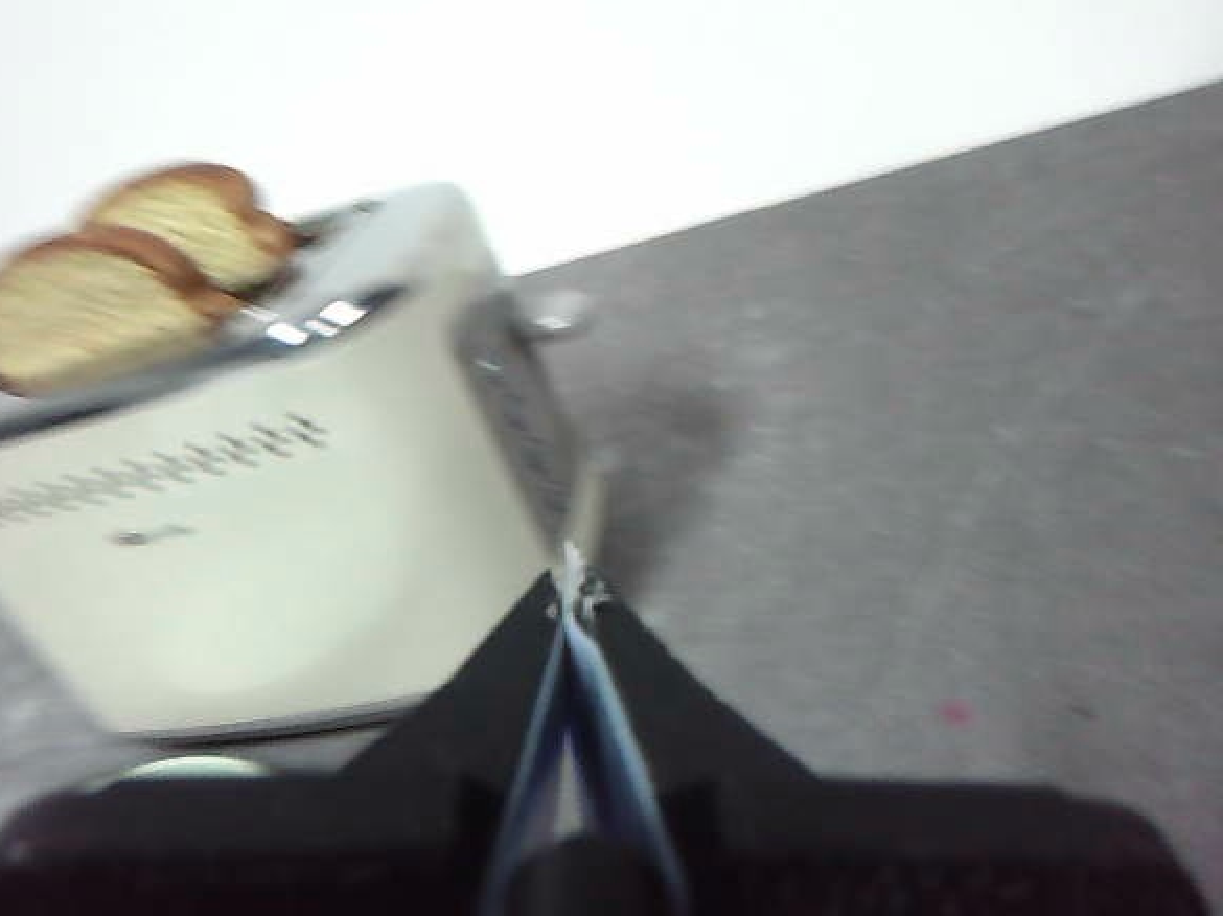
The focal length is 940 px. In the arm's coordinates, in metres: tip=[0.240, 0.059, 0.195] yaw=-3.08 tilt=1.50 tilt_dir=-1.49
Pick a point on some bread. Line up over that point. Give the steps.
Bread: at (199, 205)
Where the gripper would land: below the picture
Gap right in the picture: about -0.149 m
Gap up in the picture: about 0.285 m
Picture right, in the arm's axes = (cos(yaw), sin(yaw)) = (cos(-3.08), sin(-3.08)) = (-0.998, -0.062)
Picture up, in the arm's axes = (-sin(yaw), cos(yaw)) = (0.062, -0.998)
Move = gap right * picture right + gap up * picture up = -0.149 * (-0.998, -0.062) + 0.285 * (0.062, -0.998) = (0.166, -0.275) m
New position = tip + move = (0.240, 0.059) + (0.166, -0.275) = (0.406, -0.216) m
Distance to move = sqrt(0.166^2 + (-0.275)^2) = 0.321 m
Lined up before the move (within 0.02 m)? 0.321 >= 0.02, so no
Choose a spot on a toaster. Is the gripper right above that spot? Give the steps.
Toaster: at (268, 534)
Where the gripper would land: below the picture
Gap right in the picture: about -0.136 m
Gap up in the picture: about 0.183 m
Picture right, in the arm's axes = (cos(yaw), sin(yaw)) = (cos(-3.08), sin(-3.08)) = (-0.998, -0.062)
Picture up, in the arm's axes = (-sin(yaw), cos(yaw)) = (0.062, -0.998)
Move = gap right * picture right + gap up * picture up = -0.136 * (-0.998, -0.062) + 0.183 * (0.062, -0.998) = (0.147, -0.174) m
New position = tip + move = (0.240, 0.059) + (0.147, -0.174) = (0.387, -0.115) m
Distance to move = sqrt(0.147^2 + (-0.174)^2) = 0.228 m
Lined up (within 0.02 m)? 0.228 >= 0.02, so no
